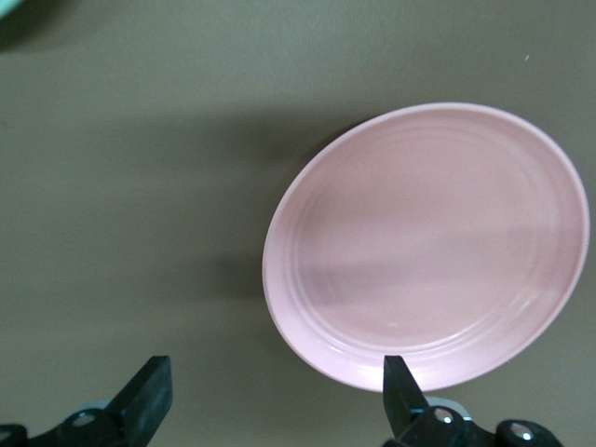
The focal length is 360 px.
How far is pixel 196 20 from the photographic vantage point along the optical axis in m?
0.186

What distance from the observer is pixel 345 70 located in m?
0.199

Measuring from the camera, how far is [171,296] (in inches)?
9.86

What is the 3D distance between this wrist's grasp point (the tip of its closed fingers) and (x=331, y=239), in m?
0.096

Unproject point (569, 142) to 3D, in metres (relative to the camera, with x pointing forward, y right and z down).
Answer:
(0.220, 0.166, -0.053)

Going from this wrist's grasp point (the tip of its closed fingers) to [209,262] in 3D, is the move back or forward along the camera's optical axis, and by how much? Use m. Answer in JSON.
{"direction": "forward", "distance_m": 0.077}

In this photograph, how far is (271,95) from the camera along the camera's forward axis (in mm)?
202

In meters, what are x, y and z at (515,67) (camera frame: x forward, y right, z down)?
(0.202, 0.121, -0.090)

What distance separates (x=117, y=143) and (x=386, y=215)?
0.168 m

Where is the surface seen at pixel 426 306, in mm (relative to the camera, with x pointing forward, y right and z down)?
(260, 91, 57)

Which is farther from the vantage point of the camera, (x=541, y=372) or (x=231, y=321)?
(x=541, y=372)

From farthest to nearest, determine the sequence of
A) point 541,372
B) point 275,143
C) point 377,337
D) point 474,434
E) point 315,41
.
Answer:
point 541,372
point 377,337
point 275,143
point 315,41
point 474,434

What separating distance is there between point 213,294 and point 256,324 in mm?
39

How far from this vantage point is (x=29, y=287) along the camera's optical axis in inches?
9.57

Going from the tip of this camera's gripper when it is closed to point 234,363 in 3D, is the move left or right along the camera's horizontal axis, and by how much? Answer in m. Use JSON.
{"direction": "left", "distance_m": 0.041}

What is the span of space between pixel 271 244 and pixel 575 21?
20.6 cm

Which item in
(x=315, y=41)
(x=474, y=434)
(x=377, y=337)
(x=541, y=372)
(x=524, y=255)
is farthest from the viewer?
(x=541, y=372)

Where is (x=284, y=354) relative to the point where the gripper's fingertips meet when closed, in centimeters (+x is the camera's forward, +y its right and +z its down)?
(11.1, -0.2, 3.4)

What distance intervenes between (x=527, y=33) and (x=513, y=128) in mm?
53

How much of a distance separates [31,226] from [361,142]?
21.2cm

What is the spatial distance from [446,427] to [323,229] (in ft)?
0.485

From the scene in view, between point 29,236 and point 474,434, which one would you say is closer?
point 474,434

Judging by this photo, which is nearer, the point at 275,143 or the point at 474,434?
the point at 474,434

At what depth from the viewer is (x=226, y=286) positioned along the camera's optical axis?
0.250m

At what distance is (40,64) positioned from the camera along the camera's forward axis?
19.1cm

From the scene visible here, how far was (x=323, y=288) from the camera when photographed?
0.250m

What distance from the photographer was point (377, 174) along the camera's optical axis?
221 mm
